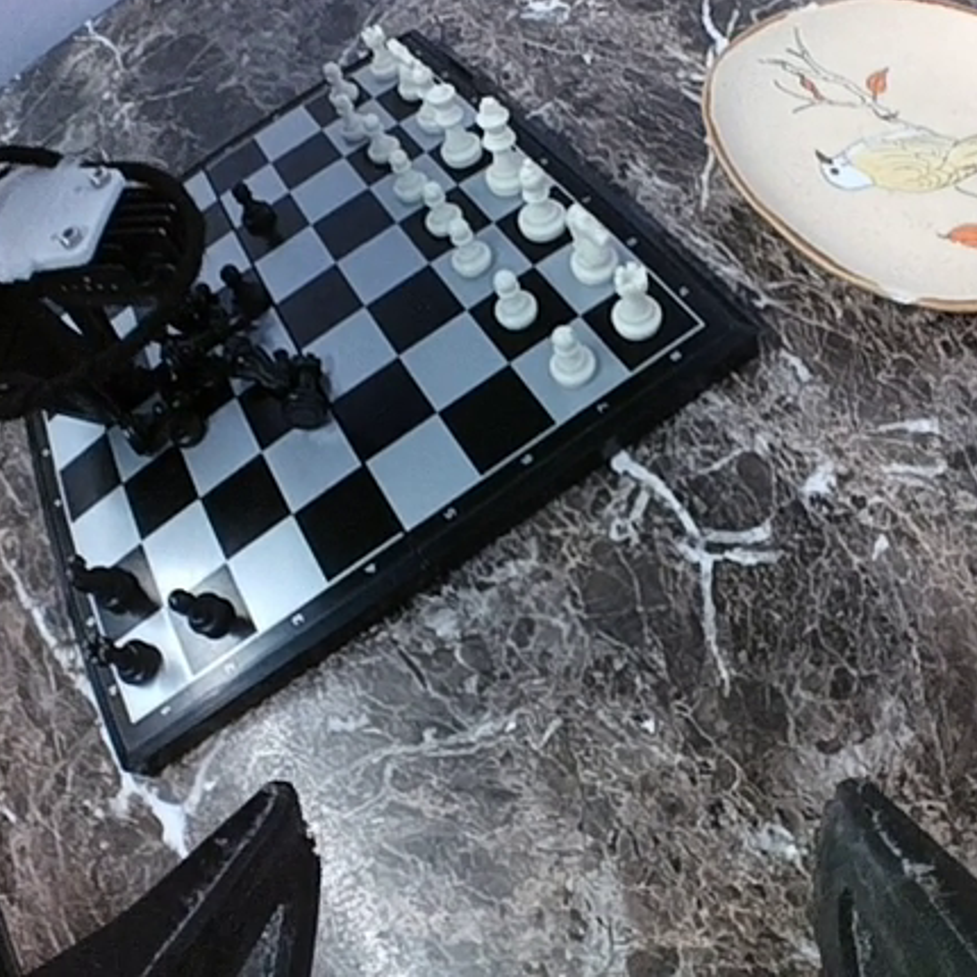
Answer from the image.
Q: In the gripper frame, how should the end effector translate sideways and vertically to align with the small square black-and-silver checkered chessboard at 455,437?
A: left by 3.9cm, down by 3.1cm
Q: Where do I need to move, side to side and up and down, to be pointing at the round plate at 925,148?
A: right by 15.8cm, up by 7.0cm
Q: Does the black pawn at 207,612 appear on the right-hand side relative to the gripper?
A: no
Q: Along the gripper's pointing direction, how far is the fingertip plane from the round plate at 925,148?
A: approx. 26.6cm
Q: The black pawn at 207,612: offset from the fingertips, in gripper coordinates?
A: left by 12.5cm, down by 7.7cm, forward by 13.6cm
